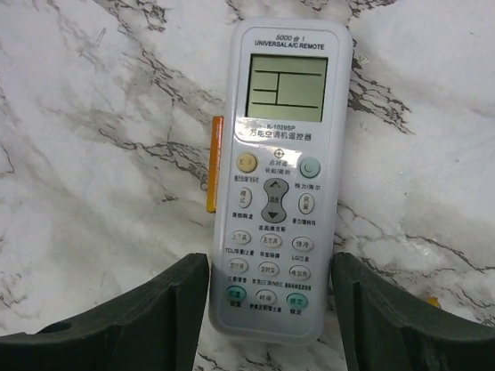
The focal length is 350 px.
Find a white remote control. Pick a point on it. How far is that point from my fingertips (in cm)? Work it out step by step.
Where the fingertips would meet: at (269, 261), depth ≈ 14.9 cm
White remote control: at (290, 64), depth ≈ 13.7 cm
Ahead = object depth - fingertip depth = 13.7 - 14.9 = -1.2 cm
Right of the fingertips ≈ 0.9 cm
Down from the fingertips ≈ -7.9 cm
Straight-line distance = √(ahead² + right² + down²) = √((-1.2)² + 0.9² + (-7.9)²) = 8.0 cm
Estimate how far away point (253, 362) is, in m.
0.166
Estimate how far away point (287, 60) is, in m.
0.137
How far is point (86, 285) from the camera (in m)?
0.173
